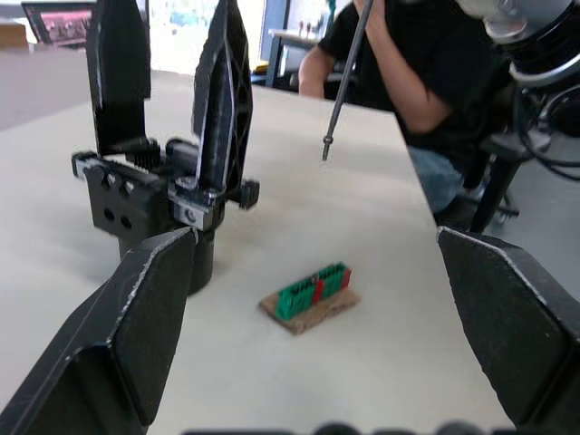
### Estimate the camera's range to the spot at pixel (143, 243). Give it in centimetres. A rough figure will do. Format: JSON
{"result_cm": 8}

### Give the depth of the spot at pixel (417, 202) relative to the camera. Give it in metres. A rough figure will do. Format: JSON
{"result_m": 0.33}

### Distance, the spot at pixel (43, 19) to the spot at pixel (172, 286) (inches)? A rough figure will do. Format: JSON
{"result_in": 35}

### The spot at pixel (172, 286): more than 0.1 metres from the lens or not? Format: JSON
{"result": false}

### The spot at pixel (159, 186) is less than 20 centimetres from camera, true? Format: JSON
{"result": true}

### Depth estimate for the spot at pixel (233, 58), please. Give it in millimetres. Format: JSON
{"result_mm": 134}

